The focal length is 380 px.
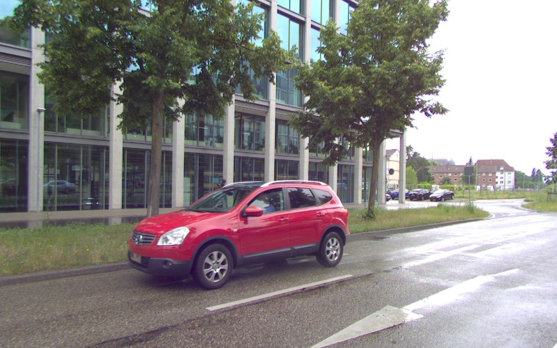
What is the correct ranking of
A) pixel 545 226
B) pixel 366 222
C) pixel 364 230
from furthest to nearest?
pixel 545 226
pixel 366 222
pixel 364 230

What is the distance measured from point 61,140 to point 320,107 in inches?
526

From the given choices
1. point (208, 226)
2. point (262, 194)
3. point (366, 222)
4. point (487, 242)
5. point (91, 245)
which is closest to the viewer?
point (208, 226)

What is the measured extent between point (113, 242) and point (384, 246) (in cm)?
675

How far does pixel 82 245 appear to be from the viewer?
317 inches

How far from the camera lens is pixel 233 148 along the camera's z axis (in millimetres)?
24624

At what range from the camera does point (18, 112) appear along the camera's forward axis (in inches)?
744

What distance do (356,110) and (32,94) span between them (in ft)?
48.2

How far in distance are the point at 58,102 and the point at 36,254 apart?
450 centimetres

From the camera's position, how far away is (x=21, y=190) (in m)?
19.0

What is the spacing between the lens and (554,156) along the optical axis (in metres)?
45.8

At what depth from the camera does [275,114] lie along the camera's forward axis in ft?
94.4

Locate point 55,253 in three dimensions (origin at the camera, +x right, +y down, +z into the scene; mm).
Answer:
(-4446, 1533, 7142)

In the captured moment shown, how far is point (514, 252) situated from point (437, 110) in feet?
30.3

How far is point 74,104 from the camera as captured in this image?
377 inches

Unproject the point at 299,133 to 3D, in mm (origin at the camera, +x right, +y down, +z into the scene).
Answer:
(973, -1899, 18440)

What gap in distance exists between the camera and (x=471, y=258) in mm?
8568

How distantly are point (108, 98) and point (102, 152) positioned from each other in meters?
11.6

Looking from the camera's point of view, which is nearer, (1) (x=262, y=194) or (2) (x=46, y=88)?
(1) (x=262, y=194)

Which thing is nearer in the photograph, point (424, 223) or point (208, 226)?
point (208, 226)

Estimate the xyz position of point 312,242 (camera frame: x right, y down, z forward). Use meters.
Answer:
(0.62, 1.20, 6.94)

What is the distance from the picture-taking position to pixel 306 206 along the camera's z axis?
25.3 feet

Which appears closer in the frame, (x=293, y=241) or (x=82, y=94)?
(x=293, y=241)
